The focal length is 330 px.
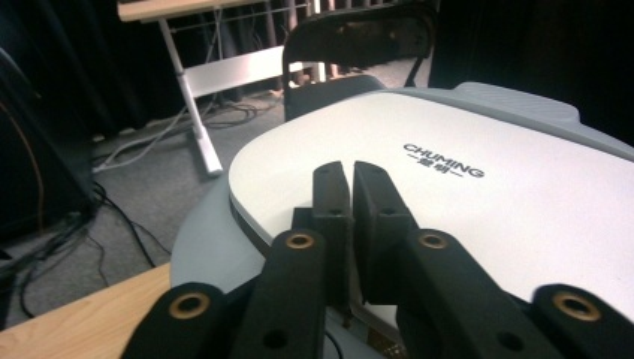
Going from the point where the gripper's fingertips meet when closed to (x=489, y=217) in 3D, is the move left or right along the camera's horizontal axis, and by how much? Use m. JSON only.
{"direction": "right", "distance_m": 0.049}

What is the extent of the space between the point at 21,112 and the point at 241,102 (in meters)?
1.185

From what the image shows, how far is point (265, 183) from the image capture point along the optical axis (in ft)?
0.437

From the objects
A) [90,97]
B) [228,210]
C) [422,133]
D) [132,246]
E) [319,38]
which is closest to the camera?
[228,210]

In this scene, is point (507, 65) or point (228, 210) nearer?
point (228, 210)

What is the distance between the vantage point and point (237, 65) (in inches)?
66.49

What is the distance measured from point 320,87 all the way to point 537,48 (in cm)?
85.0

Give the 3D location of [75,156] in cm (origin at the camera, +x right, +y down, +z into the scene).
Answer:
(-103.0, -10.2, 137.2)

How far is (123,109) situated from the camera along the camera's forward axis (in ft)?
5.935

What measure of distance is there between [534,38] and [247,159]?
4.731 ft

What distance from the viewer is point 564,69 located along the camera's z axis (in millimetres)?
1155

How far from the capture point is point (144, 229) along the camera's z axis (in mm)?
1318

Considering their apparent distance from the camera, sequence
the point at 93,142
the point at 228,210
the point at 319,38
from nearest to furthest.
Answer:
the point at 228,210
the point at 319,38
the point at 93,142

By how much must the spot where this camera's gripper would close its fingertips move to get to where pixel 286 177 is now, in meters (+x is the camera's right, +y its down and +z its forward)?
(-0.022, -0.009, 0.024)

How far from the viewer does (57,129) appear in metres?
1.280

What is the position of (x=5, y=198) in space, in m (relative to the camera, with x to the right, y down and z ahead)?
(-1.111, 0.064, 1.149)

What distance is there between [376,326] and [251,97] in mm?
2189

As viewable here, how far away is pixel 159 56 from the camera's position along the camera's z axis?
5.719ft

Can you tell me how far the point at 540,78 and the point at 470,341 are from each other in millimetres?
1511

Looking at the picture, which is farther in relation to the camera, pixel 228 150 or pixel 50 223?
pixel 228 150

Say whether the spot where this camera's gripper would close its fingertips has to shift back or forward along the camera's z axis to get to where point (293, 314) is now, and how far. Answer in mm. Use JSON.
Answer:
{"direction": "back", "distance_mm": 61}

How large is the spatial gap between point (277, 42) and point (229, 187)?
1.951 metres

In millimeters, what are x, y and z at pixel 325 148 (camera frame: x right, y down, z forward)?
(4, -16, 162)

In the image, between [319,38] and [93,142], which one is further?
[93,142]

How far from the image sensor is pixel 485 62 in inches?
51.91

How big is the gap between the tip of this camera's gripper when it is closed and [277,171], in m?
0.041

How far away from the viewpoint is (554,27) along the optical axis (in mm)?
1134
